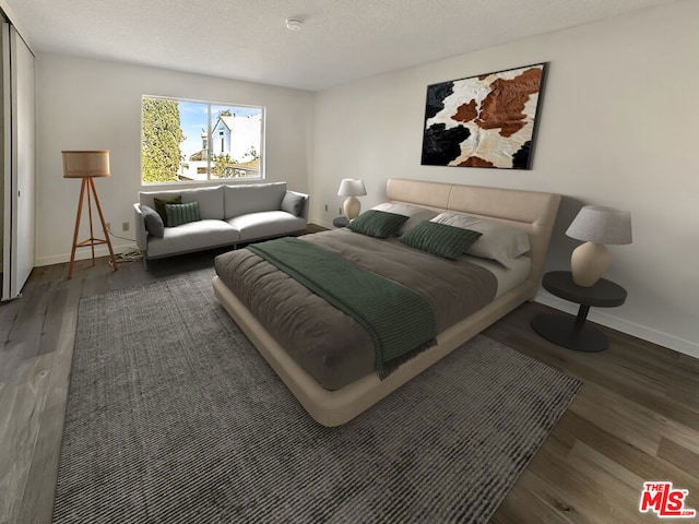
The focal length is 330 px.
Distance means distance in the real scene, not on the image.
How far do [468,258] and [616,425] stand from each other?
1.50 metres

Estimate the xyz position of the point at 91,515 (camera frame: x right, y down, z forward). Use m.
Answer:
(-0.99, 0.97, 1.27)

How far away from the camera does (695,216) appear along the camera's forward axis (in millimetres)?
2377

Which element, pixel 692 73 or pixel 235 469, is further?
pixel 692 73

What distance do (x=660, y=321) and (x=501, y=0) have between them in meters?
2.70

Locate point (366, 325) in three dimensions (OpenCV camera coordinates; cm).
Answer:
(9, 35, 179)

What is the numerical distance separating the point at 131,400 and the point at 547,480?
217 cm

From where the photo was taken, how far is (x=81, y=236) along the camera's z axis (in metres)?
4.06

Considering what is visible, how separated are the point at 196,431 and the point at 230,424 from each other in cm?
17

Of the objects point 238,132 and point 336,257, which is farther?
point 238,132

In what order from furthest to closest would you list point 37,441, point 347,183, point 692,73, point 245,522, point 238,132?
point 238,132 > point 347,183 > point 692,73 > point 37,441 > point 245,522

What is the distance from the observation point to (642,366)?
2.35m

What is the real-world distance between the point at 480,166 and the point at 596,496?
2.93 metres

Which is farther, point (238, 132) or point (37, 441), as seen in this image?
point (238, 132)

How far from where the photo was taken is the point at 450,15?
2576 mm

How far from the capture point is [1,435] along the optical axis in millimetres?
1601

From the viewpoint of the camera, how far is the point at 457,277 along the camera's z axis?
2.44 meters

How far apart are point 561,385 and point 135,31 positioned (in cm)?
443

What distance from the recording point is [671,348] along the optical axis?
101 inches

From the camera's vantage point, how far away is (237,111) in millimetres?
5234

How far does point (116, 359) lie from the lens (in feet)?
7.28

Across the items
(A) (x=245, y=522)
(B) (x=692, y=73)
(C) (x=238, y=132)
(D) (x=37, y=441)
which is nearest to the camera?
(A) (x=245, y=522)

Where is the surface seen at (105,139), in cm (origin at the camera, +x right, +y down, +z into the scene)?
(-299, -151, 407)
